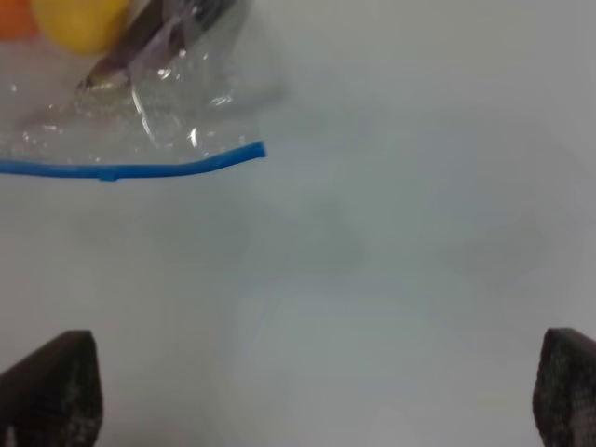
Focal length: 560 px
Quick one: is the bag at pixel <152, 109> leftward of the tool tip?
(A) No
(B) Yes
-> B
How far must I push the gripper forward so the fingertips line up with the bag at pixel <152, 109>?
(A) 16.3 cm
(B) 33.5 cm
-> B
